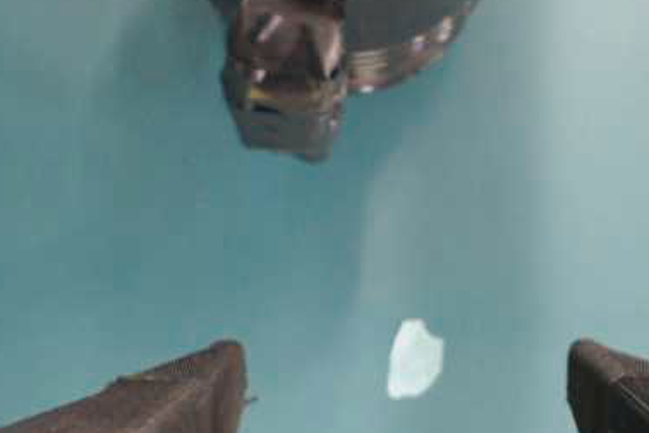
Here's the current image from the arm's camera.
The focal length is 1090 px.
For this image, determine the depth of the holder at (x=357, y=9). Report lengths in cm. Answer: It's about 21.3 cm away.
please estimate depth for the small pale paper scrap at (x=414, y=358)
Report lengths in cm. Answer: I'd estimate 25.8 cm.
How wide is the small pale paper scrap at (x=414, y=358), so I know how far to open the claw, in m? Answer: Around 0.013 m across.
